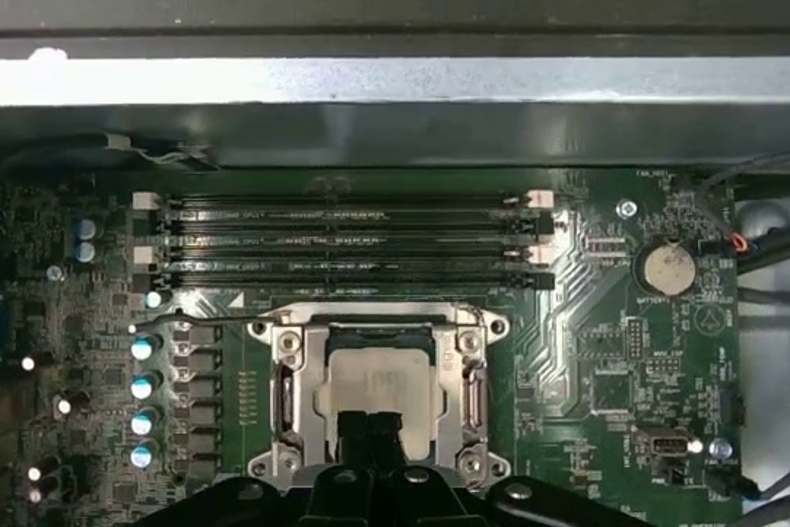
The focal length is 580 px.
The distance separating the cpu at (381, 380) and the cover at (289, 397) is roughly 3.6 centimetres.
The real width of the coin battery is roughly 2.3 centimetres.
